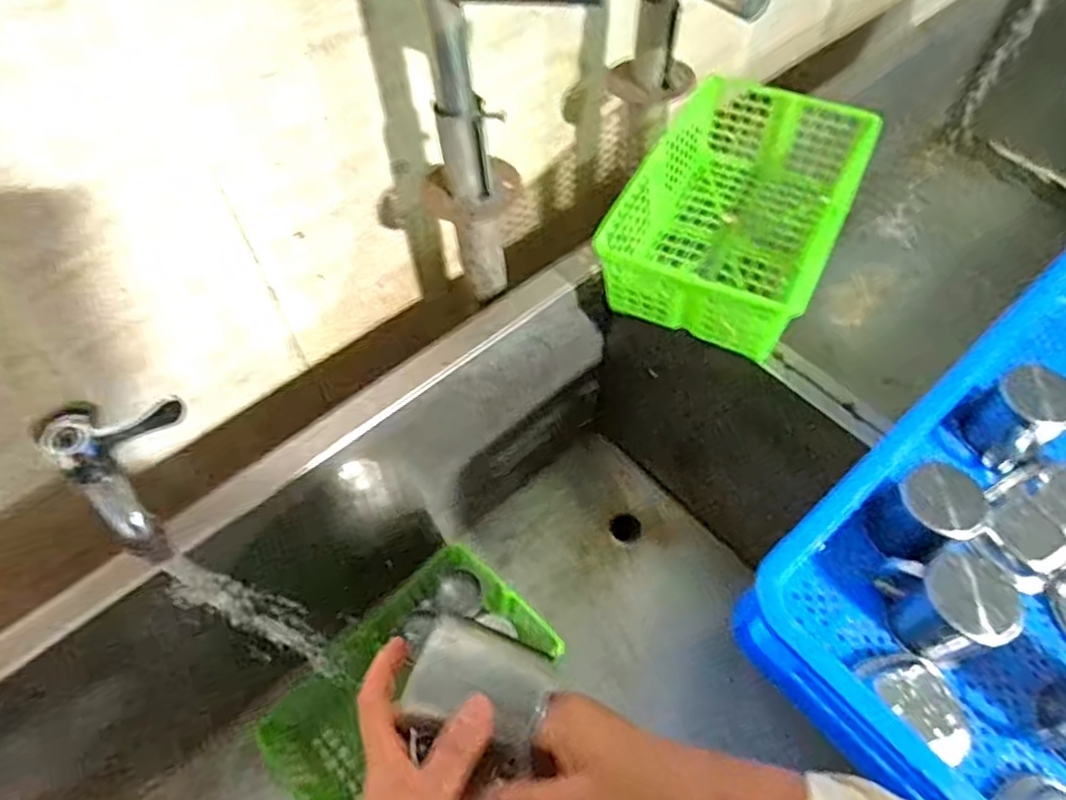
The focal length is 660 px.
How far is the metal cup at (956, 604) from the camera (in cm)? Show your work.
Edge pixels: (993, 564), (919, 655)
True size ≈ 9.2 cm
Apparent size = √((993 − 919)² + (655 − 564)²) = 117 px
Distance from the camera = focal length × true size ÷ apparent size = 660 × 9.2 ÷ 117 = 51.9 cm
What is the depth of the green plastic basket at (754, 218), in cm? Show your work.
Edge pixels: (775, 87), (676, 330)
True size ≈ 30.5 cm
Apparent size = √((775 − 676)² + (330 − 87)²) = 262 px
Distance from the camera = focal length × true size ÷ apparent size = 660 × 30.5 ÷ 262 = 76.8 cm
